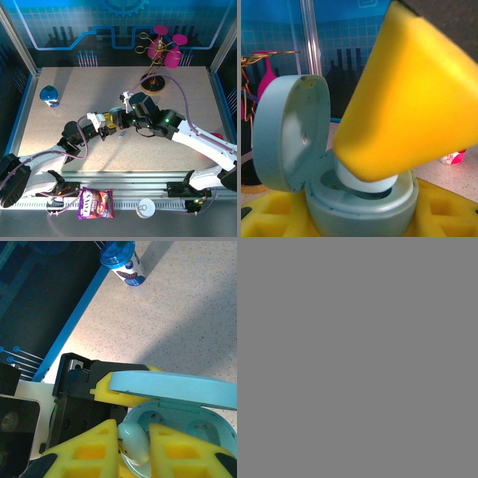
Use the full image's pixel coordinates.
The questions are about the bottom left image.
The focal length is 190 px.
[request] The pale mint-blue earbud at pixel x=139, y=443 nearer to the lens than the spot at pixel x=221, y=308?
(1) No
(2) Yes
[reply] (2) Yes
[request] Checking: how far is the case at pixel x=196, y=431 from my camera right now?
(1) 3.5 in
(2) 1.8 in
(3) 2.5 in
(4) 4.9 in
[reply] (1) 3.5 in
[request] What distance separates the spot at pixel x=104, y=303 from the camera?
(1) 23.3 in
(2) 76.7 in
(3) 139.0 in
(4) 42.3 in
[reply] (1) 23.3 in
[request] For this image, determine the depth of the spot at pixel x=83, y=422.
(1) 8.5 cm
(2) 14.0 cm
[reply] (2) 14.0 cm
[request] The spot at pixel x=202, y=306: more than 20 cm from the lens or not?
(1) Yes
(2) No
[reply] (1) Yes
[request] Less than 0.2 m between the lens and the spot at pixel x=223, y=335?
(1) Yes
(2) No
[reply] (2) No
